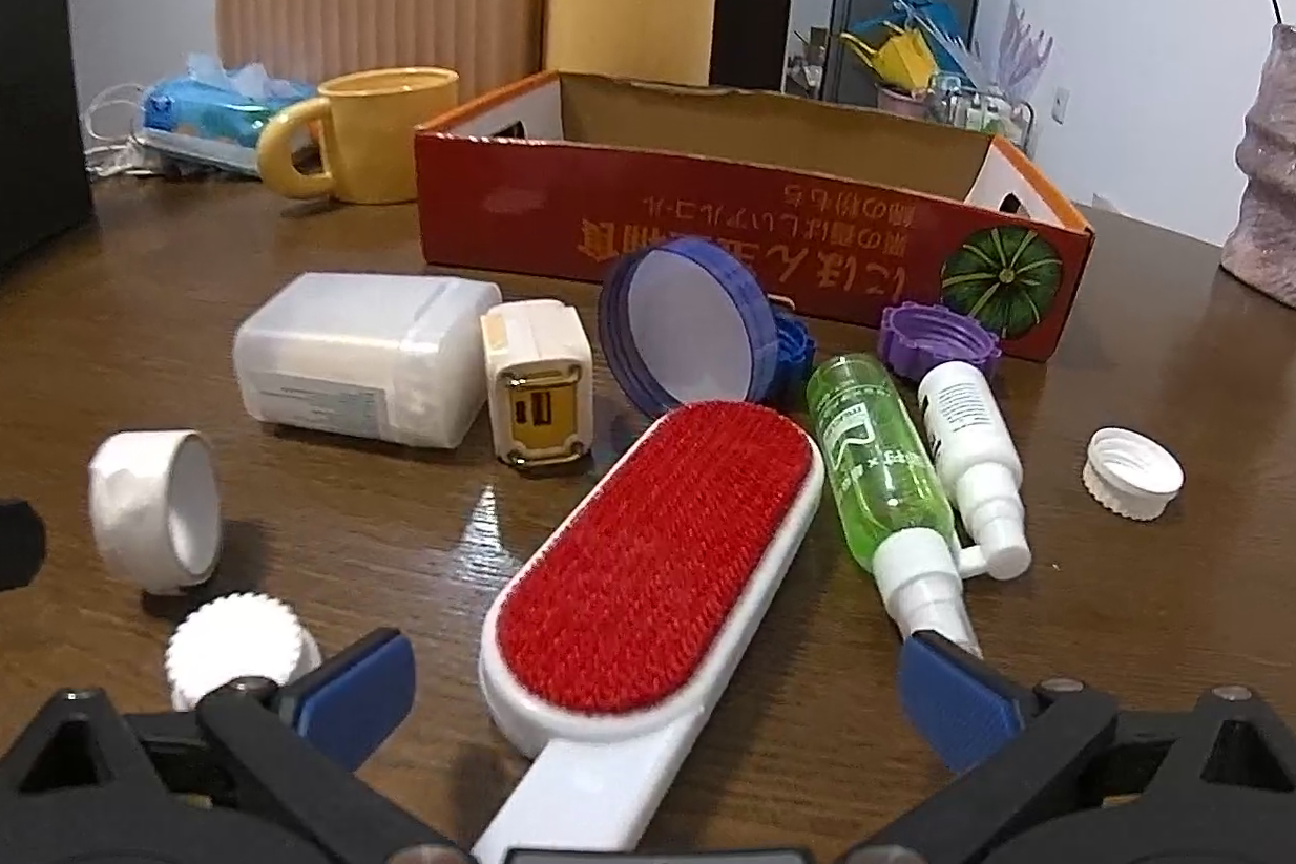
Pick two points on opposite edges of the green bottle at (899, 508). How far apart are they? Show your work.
Physical size ≈ 3.0 cm
Endpoints: (843, 526), (943, 494)
Apparent size = sqrt((943 - 843)^2 + (526 - 494)^2) = 105 px
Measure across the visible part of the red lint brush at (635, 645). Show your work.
Physical size ≈ 5.4 cm
Endpoints: (515, 578), (721, 694)
Apparent size = sqrt((721 - 515)^2 + (694 - 578)^2) = 236 px
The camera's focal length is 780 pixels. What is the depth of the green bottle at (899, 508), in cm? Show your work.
Distance = focal length * physical size / apparent size = 780 * 3.0 / 105 = 22.3 cm
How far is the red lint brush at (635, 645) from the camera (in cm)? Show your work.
Distance = focal length * physical size / apparent size = 780 * 5.4 / 236 = 17.8 cm
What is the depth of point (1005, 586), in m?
0.23
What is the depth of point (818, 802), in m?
0.16
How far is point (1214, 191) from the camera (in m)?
0.95
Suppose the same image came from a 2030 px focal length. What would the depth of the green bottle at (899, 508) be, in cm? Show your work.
Distance = focal length * physical size / apparent size = 2030 * 3.0 / 105 = 58.0 cm
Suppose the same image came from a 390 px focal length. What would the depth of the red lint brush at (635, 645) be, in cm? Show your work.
Distance = focal length * physical size / apparent size = 390 * 5.4 / 236 = 8.9 cm
